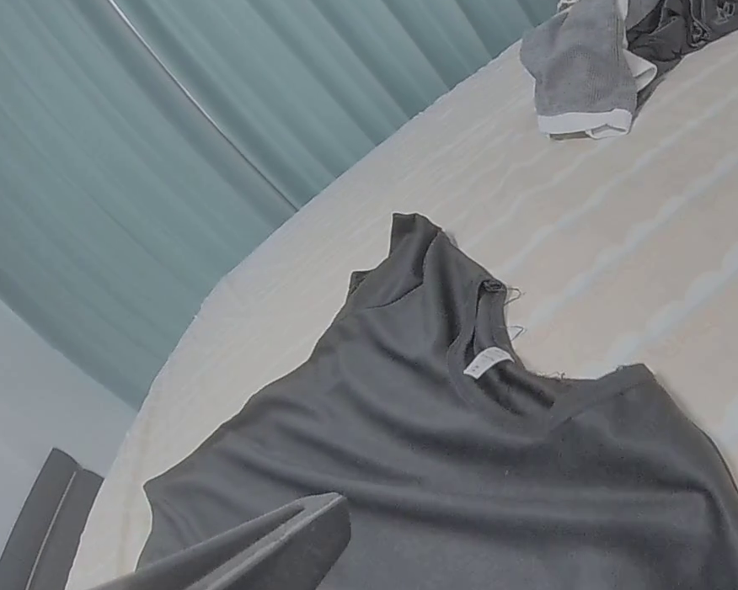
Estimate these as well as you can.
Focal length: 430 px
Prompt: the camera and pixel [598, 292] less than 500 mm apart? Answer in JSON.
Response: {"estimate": true}

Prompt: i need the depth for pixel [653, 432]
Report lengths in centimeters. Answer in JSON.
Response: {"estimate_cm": 14.4}

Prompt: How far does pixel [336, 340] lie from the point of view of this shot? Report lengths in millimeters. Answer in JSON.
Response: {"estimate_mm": 482}

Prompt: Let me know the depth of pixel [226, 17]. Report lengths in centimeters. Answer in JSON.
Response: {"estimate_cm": 152.4}

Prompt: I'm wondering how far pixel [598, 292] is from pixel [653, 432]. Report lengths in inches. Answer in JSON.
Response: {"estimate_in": 5.0}

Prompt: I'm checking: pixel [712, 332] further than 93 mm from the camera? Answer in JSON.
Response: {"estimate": true}

